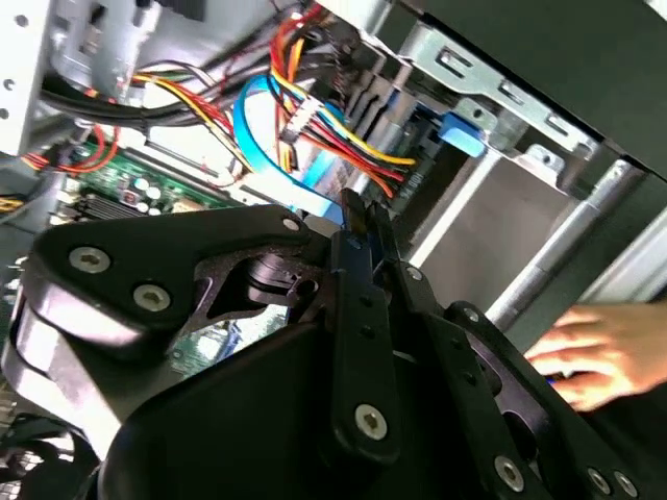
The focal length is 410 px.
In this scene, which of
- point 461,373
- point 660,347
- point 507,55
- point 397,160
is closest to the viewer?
point 461,373

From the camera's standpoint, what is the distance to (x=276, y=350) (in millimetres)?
79

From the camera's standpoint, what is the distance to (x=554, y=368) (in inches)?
15.72

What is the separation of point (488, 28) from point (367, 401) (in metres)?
0.116

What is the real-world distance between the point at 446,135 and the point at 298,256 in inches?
3.01

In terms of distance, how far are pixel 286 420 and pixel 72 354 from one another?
36mm

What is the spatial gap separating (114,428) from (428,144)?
0.139 m

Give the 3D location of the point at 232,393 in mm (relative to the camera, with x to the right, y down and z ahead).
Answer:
(-16, 24, 67)

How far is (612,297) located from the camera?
16.12 inches

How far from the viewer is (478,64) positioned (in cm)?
13.2

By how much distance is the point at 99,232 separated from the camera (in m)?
0.076

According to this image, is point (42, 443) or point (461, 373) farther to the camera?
point (42, 443)

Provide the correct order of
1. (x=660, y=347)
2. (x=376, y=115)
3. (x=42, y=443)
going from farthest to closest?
(x=660, y=347), (x=42, y=443), (x=376, y=115)

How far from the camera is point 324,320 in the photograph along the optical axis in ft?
0.304

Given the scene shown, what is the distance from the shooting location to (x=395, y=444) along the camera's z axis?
0.063m

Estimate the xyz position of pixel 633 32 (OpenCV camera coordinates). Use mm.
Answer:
(95, -68, 129)

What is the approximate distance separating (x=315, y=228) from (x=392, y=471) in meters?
0.084

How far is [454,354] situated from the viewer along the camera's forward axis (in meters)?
0.090

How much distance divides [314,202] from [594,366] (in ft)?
1.190

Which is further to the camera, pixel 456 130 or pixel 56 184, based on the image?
pixel 56 184

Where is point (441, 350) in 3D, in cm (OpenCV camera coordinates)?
(2.4, 2.2, 8.9)

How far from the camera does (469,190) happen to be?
16.9cm

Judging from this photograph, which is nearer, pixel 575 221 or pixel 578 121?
pixel 578 121
